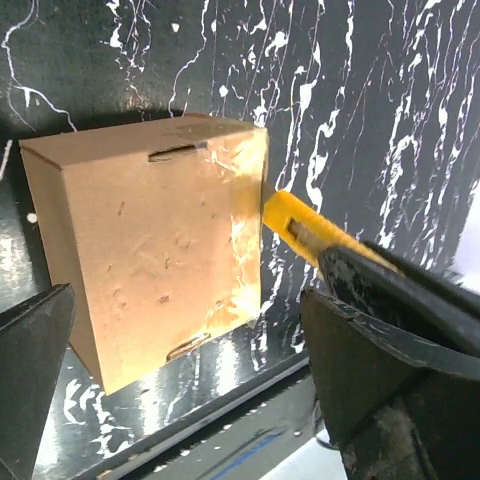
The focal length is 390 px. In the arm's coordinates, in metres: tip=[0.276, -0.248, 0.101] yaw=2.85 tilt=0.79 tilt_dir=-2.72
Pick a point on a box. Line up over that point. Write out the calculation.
Box: pixel (153, 240)
Going straight down, the gripper lands at: (140, 264)
Gap right in the picture: about 0.007 m
Gap up in the picture: about 0.009 m
Picture right, in the arm's axes = (cos(yaw), sin(yaw)) = (cos(2.85), sin(2.85)) = (-0.958, 0.287)
Picture up, in the arm's axes = (-sin(yaw), cos(yaw)) = (-0.287, -0.958)
Move = gap right * picture right + gap up * picture up = 0.007 * (-0.958, 0.287) + 0.009 * (-0.287, -0.958) = (-0.009, -0.007) m
Target = tip + move = (0.276, -0.248) + (-0.009, -0.007) = (0.267, -0.255) m
Distance to move = sqrt((-0.009)^2 + (-0.007)^2) = 0.011 m
Lined up before moving (within 0.02 m)? 0.011 < 0.02, so yes
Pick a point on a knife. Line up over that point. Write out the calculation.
Knife: pixel (296, 225)
Going straight down, the gripper lands at: (140, 264)
Gap right in the picture: about 0.068 m
Gap up in the picture: about 0.013 m
Picture right, in the arm's axes = (cos(yaw), sin(yaw)) = (cos(2.85), sin(2.85)) = (-0.958, 0.287)
Picture up, in the arm's axes = (-sin(yaw), cos(yaw)) = (-0.287, -0.958)
Move = gap right * picture right + gap up * picture up = 0.068 * (-0.958, 0.287) + 0.013 * (-0.287, -0.958) = (-0.069, 0.007) m
Target = tip + move = (0.276, -0.248) + (-0.069, 0.007) = (0.207, -0.241) m
Distance to move = sqrt((-0.069)^2 + 0.007^2) = 0.069 m
Lined up before moving (within 0.02 m)? 0.069 >= 0.02, so no
